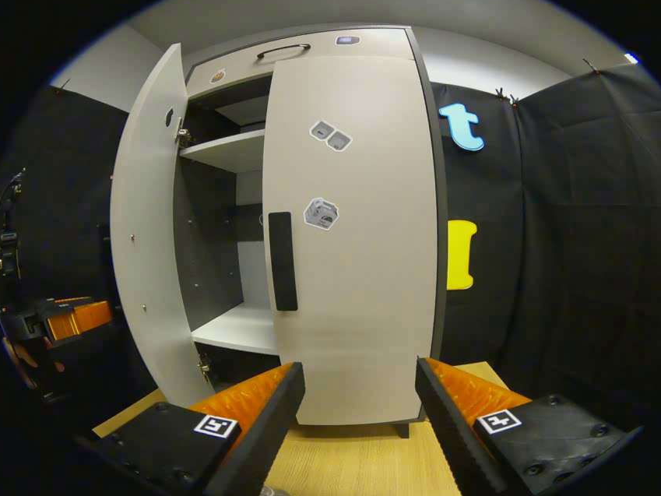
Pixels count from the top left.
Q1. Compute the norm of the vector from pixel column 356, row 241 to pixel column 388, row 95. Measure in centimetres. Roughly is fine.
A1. 27 cm.

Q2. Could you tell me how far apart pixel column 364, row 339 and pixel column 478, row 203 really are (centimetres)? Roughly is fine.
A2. 87 cm.

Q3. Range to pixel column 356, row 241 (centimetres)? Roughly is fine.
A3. 34 cm.

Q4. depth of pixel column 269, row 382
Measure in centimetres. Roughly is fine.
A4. 12 cm.

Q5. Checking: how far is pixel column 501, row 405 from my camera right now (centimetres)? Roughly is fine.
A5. 7 cm.

